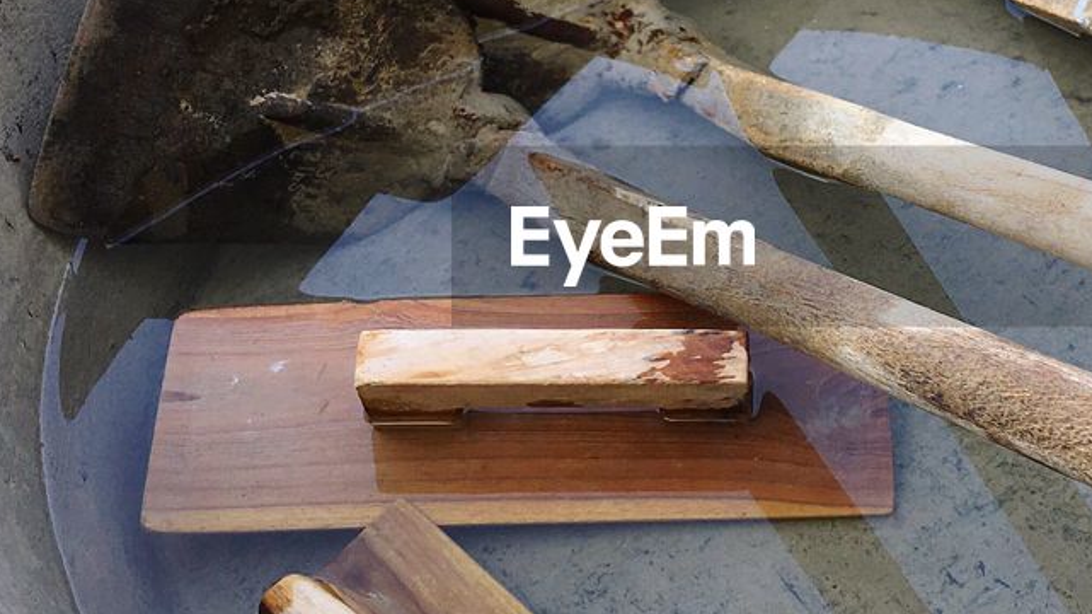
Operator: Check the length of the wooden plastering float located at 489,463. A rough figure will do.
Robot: 262 millimeters.
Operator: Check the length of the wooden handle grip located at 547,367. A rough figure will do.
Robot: 136 millimeters.
